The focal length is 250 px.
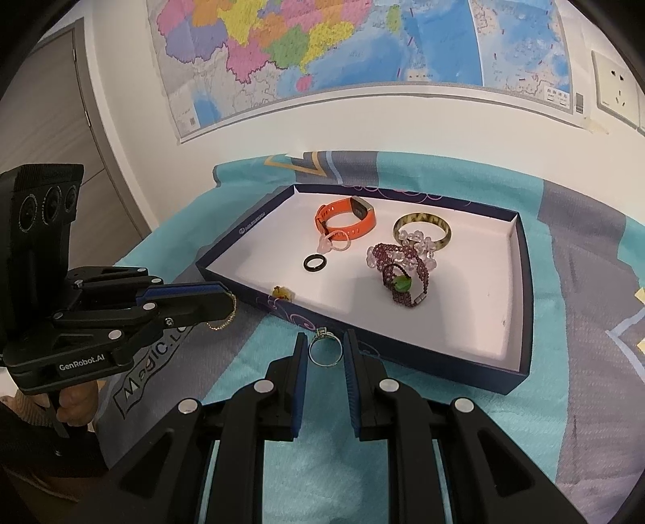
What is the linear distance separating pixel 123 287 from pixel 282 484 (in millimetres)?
157

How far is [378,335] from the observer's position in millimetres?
138

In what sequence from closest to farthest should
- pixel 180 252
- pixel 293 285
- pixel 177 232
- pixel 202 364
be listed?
pixel 202 364
pixel 293 285
pixel 180 252
pixel 177 232

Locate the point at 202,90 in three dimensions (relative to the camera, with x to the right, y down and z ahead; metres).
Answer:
(-0.290, -0.452, 0.409)

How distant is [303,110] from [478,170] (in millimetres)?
300

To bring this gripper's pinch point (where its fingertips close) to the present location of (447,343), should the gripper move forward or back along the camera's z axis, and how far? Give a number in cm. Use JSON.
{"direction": "forward", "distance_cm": 2.4}

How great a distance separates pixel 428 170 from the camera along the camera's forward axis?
0.305m

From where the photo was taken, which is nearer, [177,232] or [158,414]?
[158,414]

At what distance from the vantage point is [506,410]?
0.349 feet

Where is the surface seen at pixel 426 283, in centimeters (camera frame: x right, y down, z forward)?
(8.1, 0.3, 18.3)

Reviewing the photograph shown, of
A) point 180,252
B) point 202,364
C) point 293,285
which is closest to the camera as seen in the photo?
point 202,364

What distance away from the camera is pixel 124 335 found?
81mm

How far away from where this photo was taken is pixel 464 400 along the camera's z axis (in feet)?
0.214

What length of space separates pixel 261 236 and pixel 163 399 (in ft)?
0.700

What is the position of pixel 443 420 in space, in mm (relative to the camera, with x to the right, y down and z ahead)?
(39, 47, 65)

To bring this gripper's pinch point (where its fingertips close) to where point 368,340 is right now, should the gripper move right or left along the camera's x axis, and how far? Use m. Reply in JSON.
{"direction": "right", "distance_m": 0.026}

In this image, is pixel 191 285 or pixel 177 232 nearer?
pixel 191 285

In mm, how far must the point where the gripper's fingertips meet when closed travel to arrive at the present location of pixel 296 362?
38

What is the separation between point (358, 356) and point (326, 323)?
0.067 meters

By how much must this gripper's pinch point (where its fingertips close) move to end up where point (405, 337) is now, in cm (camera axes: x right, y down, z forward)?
(5.7, 0.5, 3.6)

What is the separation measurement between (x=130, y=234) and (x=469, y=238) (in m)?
1.528

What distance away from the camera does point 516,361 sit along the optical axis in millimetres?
116

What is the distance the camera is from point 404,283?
0.617ft

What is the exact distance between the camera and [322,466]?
0.114 meters

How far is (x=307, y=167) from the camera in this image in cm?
41.6

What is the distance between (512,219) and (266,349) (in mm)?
272

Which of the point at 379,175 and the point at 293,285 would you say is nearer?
the point at 293,285
